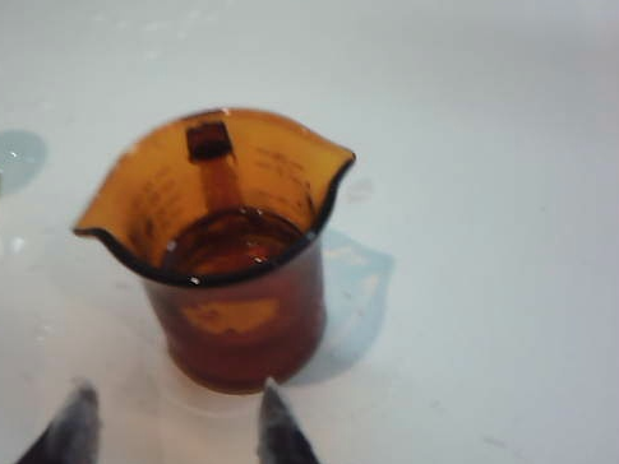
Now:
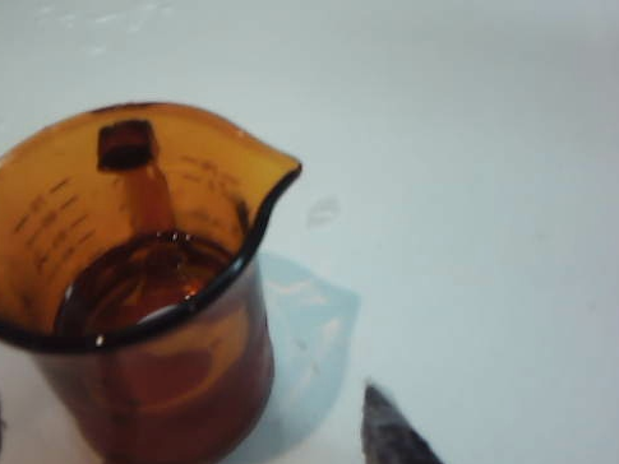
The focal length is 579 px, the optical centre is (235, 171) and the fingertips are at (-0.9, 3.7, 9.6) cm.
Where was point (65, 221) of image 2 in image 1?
[165, 199]
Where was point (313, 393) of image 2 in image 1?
[358, 331]
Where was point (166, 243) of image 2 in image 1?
[237, 217]
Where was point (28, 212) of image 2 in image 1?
[141, 192]
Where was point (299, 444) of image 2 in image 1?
[349, 368]
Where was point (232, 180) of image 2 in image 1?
[298, 167]
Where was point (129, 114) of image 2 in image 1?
[211, 117]
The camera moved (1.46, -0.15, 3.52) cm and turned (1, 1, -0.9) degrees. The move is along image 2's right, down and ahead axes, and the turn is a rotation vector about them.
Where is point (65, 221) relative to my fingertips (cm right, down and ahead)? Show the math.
Same point in image 1: (165, 199)
Lens distortion: small
Without the rotation = (165, 199) rotated by (-1, -1, 0.9) degrees = (154, 208)
Parallax in x = 154 - 65 = 89 px
Pixels from centre = 154 - 235 = -81 px
Depth = (focal length × move right - pixels from centre × move ahead) / parallax = (579 × 1.46 - (-81) × 3.52) / 89 = (845.34 - (-285.12)) / 89 = 1130.46 / 89 = 12.7 cm
Right of the camera = (x - centre x) × depth / focal length = (65 - 235) × 12.7 / 579 = -3.7 cm
Down from the camera = (y - centre y) × depth / focal length = (221 - 171) × 12.7 / 579 = 1.1 cm
From the fingertips = (right, down, depth) - fingertips = (-3.7, 1.1, 12.7) - (-0.9, 3.7, 9.6) = (-2.8, -2.6, 3.1) cm
Between the fingers? no
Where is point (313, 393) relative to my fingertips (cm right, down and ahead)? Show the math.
Same point in image 1: (358, 331)
Lens distortion: small
Without the rotation = (358, 331) rotated by (-1, -1, 0.9) degrees = (345, 343)
Parallax in y = 343 - 393 = -50 px
Pixels from centre = 343 - 171 = 172 px
Depth = (focal length × move down - pixels from centre × move ahead) / parallax = (579 × (-0.15) - 172 × 3.52) / (-50) = (-86.85 - 605.44) / (-50) = -692.29 / (-50) = 13.8 cm
Right of the camera = (x - centre x) × depth / focal length = (313 - 235) × 13.8 / 579 = 1.9 cm
Down from the camera = (y - centre y) × depth / focal length = (393 - 171) × 13.8 / 579 = 5.3 cm
From the fingertips = (right, down, depth) - fingertips = (1.9, 5.3, 13.8) - (-0.9, 3.7, 9.6) = (2.8, 1.6, 4.2) cm
Between the fingers? no
